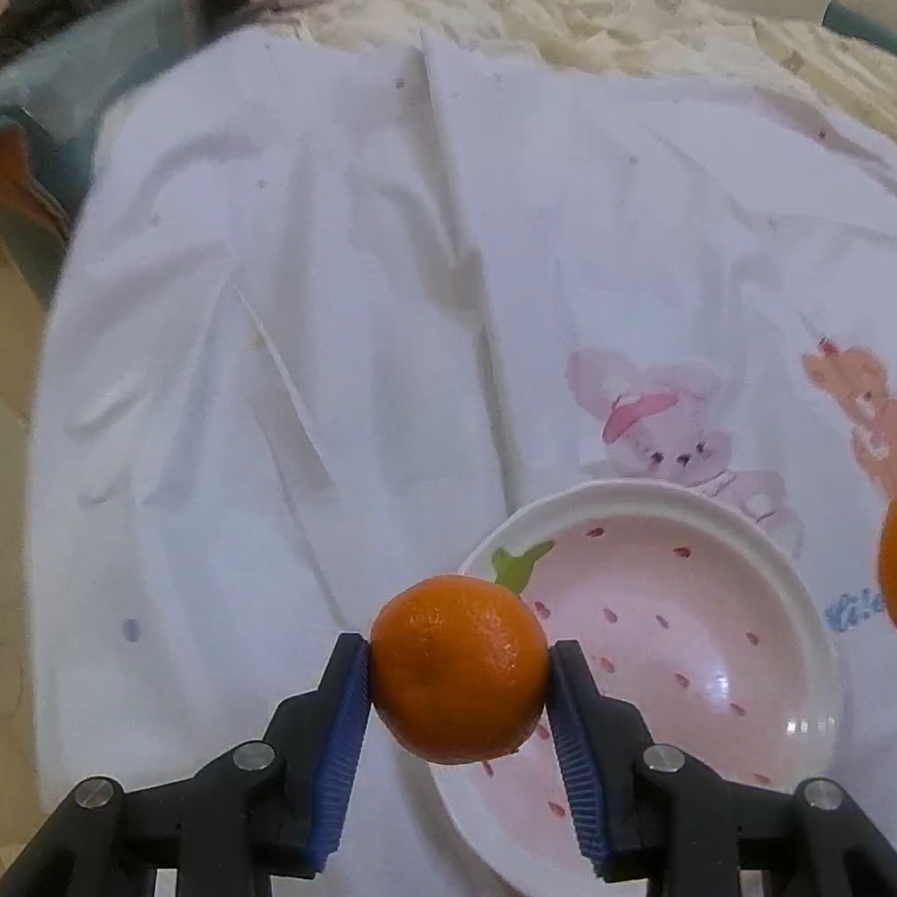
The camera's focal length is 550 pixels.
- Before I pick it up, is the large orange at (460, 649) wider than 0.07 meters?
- nope
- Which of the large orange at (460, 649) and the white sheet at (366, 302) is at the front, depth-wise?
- the large orange
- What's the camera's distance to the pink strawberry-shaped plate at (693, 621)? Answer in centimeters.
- 24.9 centimeters
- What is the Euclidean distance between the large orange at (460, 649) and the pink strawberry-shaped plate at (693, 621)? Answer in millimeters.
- 185 millimeters
